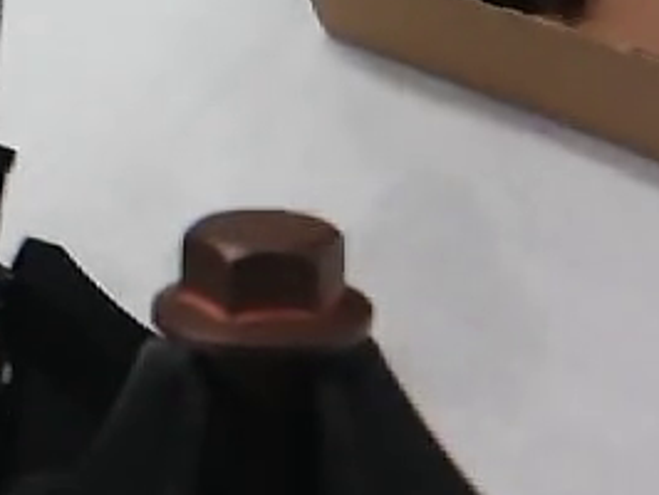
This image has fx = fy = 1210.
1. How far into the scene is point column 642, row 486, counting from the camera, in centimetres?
Somewhere near 31.8 cm.
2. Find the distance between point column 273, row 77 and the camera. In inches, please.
Maybe 16.5 in.
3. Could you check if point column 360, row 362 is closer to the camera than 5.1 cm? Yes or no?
no
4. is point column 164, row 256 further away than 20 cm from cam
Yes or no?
yes
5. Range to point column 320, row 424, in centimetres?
10.5 cm, roughly.
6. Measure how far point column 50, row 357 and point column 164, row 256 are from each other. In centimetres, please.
Around 15.9 cm.
